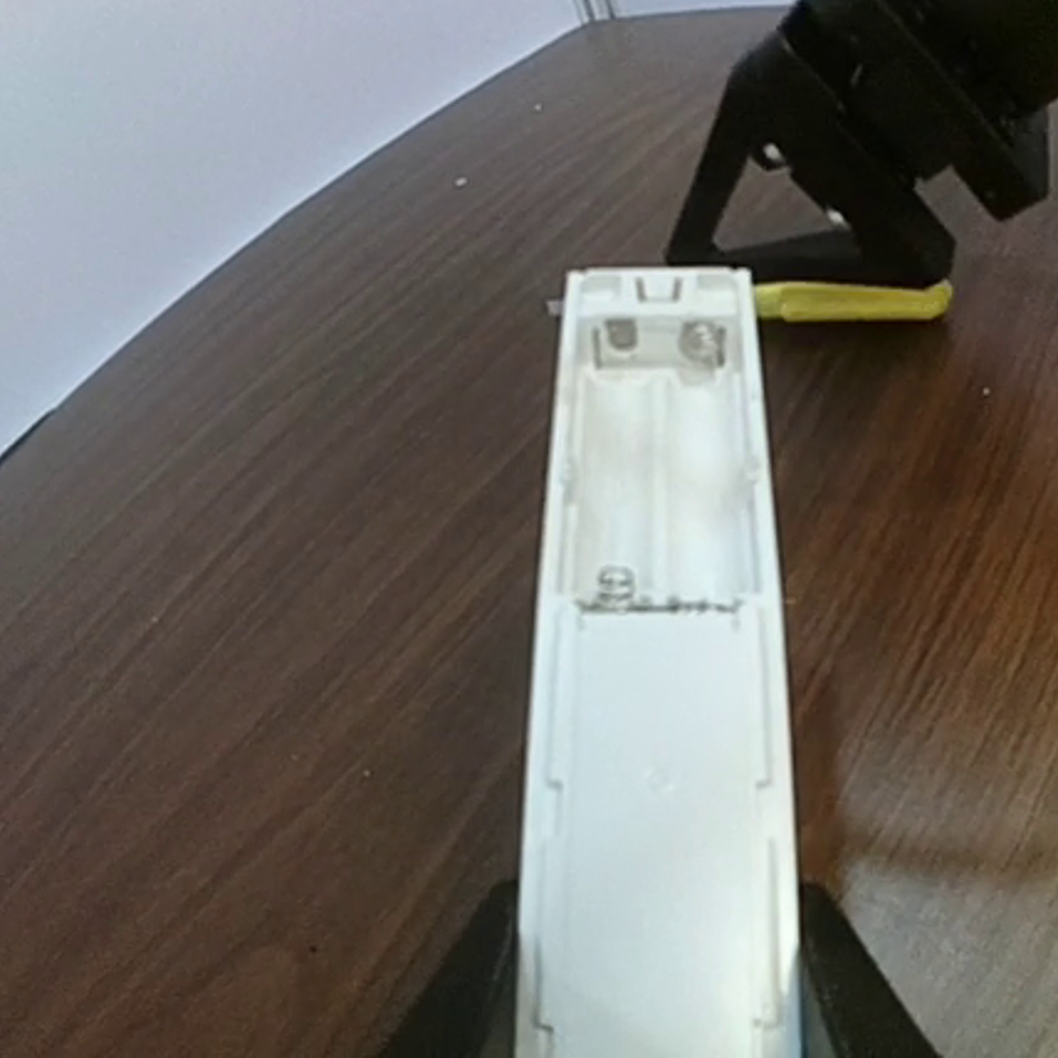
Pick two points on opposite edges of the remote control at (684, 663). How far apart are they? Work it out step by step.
Real size ~ 2.9 cm
Endpoints: (535, 663), (784, 663)
Apparent size = 784 - 535 = 249 px
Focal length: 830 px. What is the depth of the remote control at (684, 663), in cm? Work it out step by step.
Distance from the camera = focal length * real size / apparent size = 830 * 2.9 / 249 = 9.7 cm
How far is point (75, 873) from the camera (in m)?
0.19
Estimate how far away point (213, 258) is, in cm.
53.4
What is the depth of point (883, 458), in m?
0.23
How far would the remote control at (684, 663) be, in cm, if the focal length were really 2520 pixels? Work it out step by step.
Distance from the camera = focal length * real size / apparent size = 2520 * 2.9 / 249 = 29.3 cm
